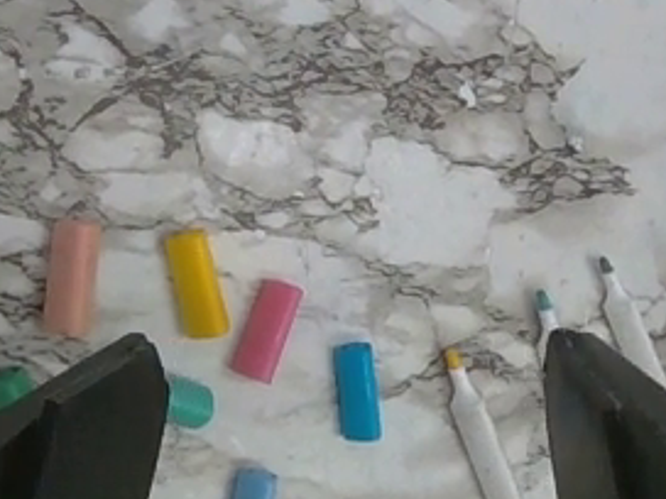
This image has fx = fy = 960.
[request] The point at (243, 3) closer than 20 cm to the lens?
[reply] Nope
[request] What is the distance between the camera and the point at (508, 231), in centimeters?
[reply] About 34.4 cm
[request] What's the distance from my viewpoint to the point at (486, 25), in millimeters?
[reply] About 332 mm
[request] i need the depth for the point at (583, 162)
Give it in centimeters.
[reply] About 36.1 cm
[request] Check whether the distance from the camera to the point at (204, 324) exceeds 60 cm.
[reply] Nope
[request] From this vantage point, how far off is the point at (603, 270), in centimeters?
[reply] About 36.3 cm
